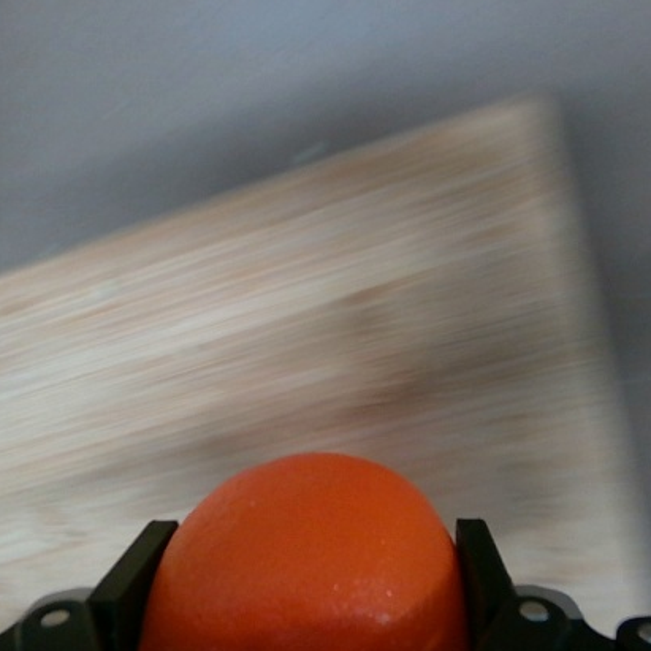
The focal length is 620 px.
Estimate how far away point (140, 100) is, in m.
0.167
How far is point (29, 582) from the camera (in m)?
0.212
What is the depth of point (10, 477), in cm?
19.6
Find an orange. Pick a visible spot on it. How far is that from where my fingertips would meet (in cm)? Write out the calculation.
Where the fingertips would meet: at (316, 543), depth ≈ 16.4 cm
Orange: at (312, 572), depth ≈ 11.4 cm
Ahead = object depth - fingertip depth = 11.4 - 16.4 = -5.0 cm
Right of the fingertips ≈ 0.2 cm
Down from the fingertips ≈ -1.4 cm
Total distance = √(ahead² + right² + down²) = √((-5.0)² + 0.2² + (-1.4)²) = 5.2 cm
